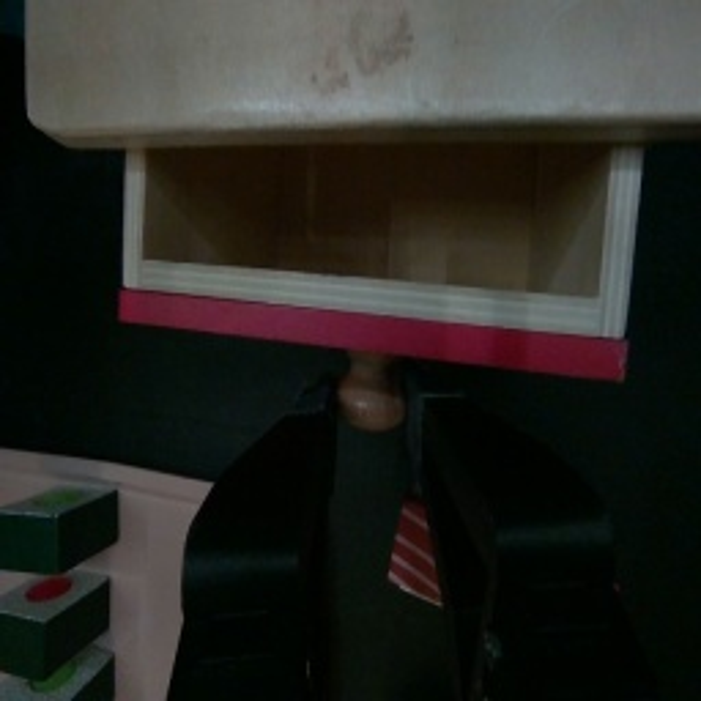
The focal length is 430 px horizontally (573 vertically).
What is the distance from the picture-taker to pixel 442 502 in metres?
0.116

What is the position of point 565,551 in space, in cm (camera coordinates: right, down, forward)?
(3.5, 2.5, 7.1)

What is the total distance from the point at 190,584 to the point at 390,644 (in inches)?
6.04

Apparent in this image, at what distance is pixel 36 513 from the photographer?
0.188 metres

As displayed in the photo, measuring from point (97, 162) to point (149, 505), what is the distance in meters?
0.128

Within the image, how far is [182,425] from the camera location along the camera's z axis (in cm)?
20.5

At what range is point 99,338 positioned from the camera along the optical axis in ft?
0.693

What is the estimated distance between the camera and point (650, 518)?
6.88 inches

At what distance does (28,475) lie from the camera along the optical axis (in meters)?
0.218

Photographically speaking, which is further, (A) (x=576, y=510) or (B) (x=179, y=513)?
(B) (x=179, y=513)

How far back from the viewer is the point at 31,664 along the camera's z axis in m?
0.189

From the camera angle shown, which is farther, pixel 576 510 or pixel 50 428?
pixel 50 428

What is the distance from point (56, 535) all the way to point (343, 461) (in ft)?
0.420

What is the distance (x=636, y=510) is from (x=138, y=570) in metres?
0.233

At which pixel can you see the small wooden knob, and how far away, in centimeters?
(365,401), 12.9 centimeters

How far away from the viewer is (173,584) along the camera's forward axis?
0.703ft

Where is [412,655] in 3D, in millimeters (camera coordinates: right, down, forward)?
(27, 105, 195)

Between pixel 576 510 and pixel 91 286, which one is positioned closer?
pixel 576 510
